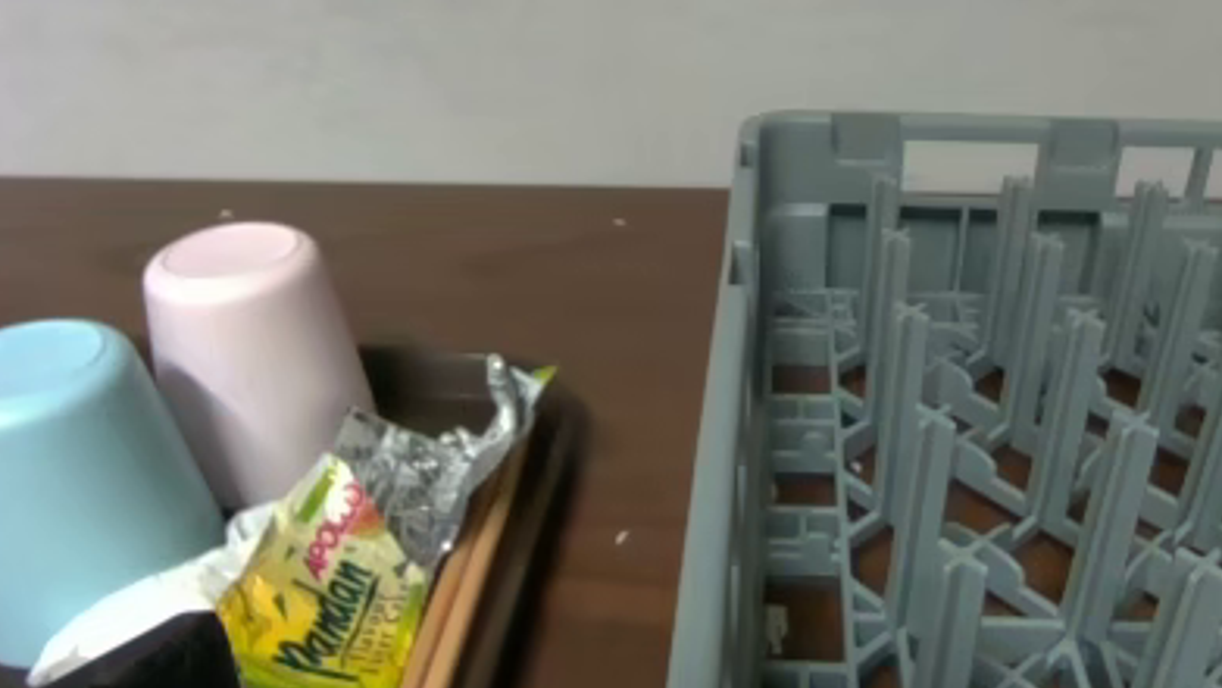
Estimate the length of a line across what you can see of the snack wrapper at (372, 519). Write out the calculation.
True span ≈ 5.0 cm
Endpoints: (299, 484), (445, 554)
Span in the image = √((445 − 299)² + (554 − 484)²) = 162 px
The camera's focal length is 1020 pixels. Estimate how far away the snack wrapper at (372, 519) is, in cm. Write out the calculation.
Distance from the camera = focal length × true span / span in the image = 1020 × 5.0 / 162 = 31.5 cm
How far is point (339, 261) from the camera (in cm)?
52.9
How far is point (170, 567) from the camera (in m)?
0.309
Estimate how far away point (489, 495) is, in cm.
34.8
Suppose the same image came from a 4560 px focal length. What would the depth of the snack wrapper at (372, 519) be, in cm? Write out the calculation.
Distance from the camera = focal length × true span / span in the image = 4560 × 5.0 / 162 = 140.7 cm
